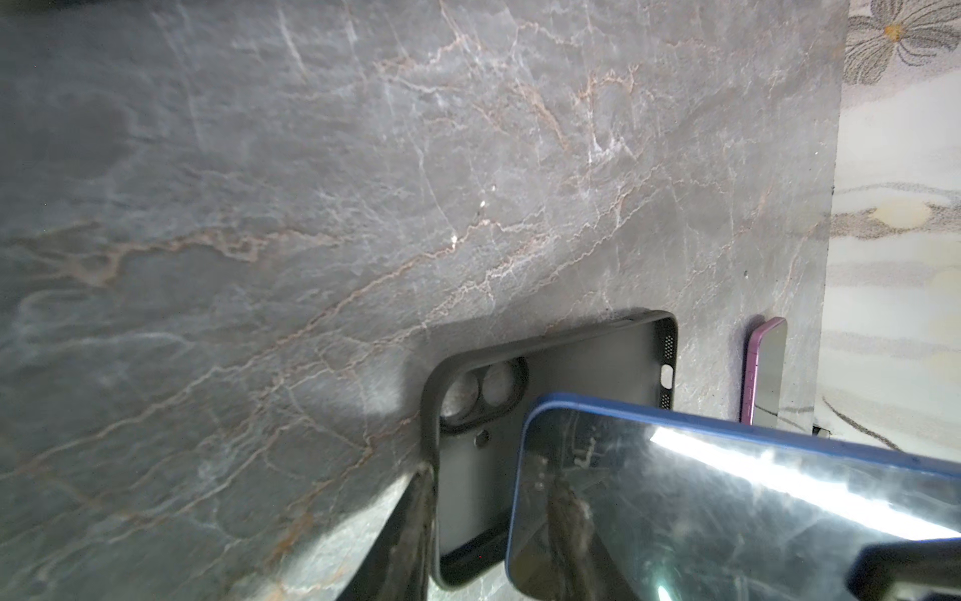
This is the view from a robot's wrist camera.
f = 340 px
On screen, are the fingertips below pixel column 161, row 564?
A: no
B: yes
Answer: A
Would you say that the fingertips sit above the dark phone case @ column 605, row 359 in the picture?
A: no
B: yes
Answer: A
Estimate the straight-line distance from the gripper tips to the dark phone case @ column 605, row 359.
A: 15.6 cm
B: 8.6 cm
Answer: B
